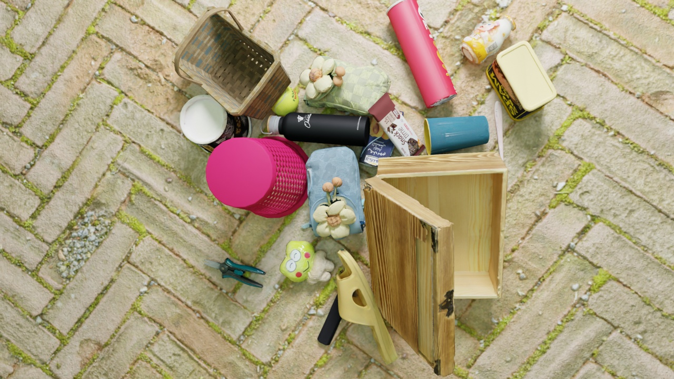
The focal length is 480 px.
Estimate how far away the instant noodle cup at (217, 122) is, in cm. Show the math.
Edges: (186, 101), (249, 136)
True size ≈ 15.5 cm
Apparent size = √((249 - 186)² + (136 - 101)²) = 72 px
Depth = focal length × true size / apparent size = 480 × 15.5 / 72 = 103.3 cm
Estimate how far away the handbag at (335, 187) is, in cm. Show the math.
Edges: (333, 146), (337, 239)
True size ≈ 19.1 cm
Apparent size = √((337 - 333)² + (239 - 146)²) = 93 px
Depth = focal length × true size / apparent size = 480 × 19.1 / 93 = 98.6 cm
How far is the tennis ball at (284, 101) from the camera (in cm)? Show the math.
Edges: (296, 91), (278, 115)
True size ≈ 6.5 cm
Apparent size = √((296 - 278)² + (115 - 91)²) = 30 px
Depth = focal length × true size / apparent size = 480 × 6.5 / 30 = 104.0 cm
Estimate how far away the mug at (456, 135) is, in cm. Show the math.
Edges: (424, 136), (489, 133)
True size ≈ 13.4 cm
Apparent size = √((489 - 424)² + (136 - 133)²) = 65 px
Depth = focal length × true size / apparent size = 480 × 13.4 / 65 = 99.0 cm
